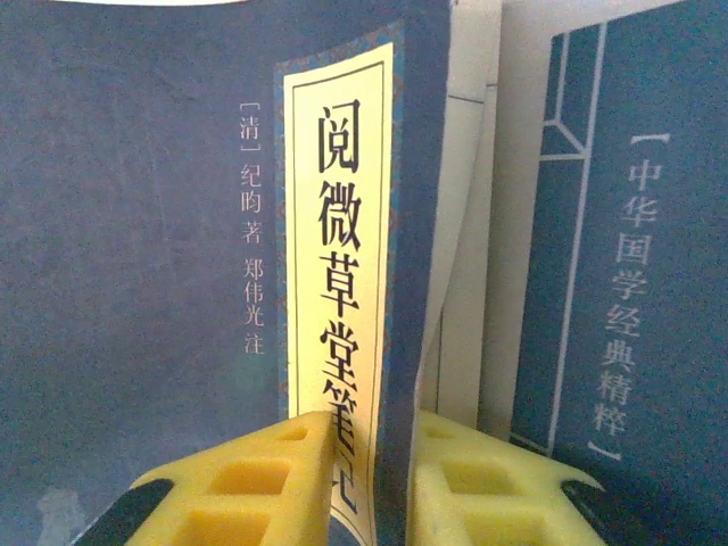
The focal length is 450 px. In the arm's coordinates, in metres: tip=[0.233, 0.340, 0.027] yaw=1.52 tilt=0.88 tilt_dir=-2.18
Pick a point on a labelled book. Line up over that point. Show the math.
Labelled book: pixel (171, 228)
Going straight down, the gripper lands at: (368, 432)
Gap right in the image ≈ -0.049 m
Gap up in the image ≈ 0.044 m
Image right, in the arm's axes = (cos(yaw), sin(yaw)) = (cos(1.52), sin(1.52)) = (0.051, 0.999)
Image up, in the arm's axes = (-sin(yaw), cos(yaw)) = (-0.999, 0.051)
Move = gap right · image right + gap up · image up = -0.049 · (0.051, 0.999) + 0.044 · (-0.999, 0.051) = (-0.046, -0.047) m
Target = tip + move = (0.233, 0.340) + (-0.046, -0.047) = (0.187, 0.293) m
Length of the move = √((-0.046)² + (-0.047)²) = 0.066 m
Lined up before the move (within 0.02 m)? 0.066 ≥ 0.02, so no
